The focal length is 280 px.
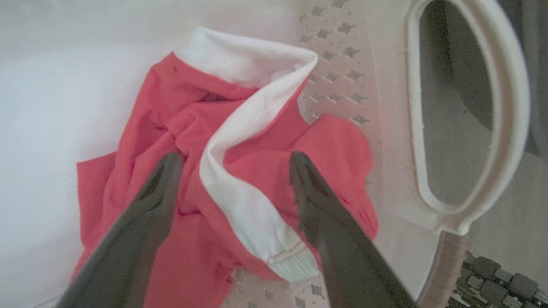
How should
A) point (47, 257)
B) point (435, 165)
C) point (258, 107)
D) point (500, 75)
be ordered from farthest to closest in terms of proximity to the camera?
point (435, 165), point (47, 257), point (258, 107), point (500, 75)

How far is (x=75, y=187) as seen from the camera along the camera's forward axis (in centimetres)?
16.0

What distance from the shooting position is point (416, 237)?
0.17 metres

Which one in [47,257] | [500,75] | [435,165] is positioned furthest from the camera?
[435,165]

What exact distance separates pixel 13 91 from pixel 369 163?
20.1cm

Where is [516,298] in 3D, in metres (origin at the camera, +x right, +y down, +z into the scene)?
(0.240, 0.143, 0.300)

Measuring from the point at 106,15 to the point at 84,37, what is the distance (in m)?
0.02

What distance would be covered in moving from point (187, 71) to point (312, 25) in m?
0.08

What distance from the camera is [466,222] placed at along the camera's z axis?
0.474ft

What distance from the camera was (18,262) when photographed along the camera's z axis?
154 mm

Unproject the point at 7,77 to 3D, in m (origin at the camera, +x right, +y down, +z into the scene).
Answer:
(-0.142, -0.040, 0.127)

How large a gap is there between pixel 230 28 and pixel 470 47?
228 millimetres

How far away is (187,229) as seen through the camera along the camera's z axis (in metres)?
0.14

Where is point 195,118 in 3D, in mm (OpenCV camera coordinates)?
(-43, -20, 148)

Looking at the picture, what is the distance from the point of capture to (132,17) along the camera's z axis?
0.15 m

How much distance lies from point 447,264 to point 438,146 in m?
0.30

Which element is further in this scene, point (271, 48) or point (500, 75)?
point (271, 48)

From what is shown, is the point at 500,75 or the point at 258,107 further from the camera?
the point at 258,107

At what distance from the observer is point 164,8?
158mm

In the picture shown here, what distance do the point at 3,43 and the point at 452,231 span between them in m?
0.25

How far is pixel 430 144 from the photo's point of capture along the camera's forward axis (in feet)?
1.31

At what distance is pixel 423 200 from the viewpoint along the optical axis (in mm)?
158

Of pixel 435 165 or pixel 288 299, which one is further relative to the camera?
pixel 435 165
